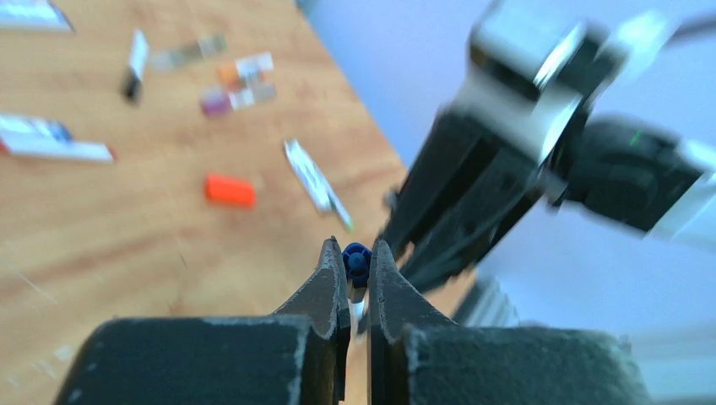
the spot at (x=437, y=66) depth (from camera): 693mm
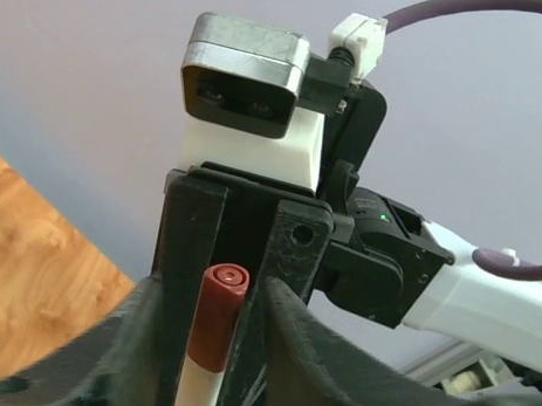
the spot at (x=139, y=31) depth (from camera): 581mm
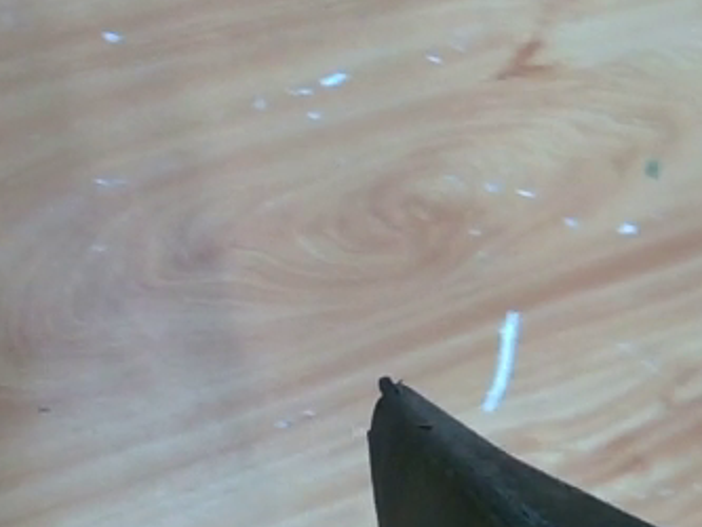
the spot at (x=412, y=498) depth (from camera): 127mm
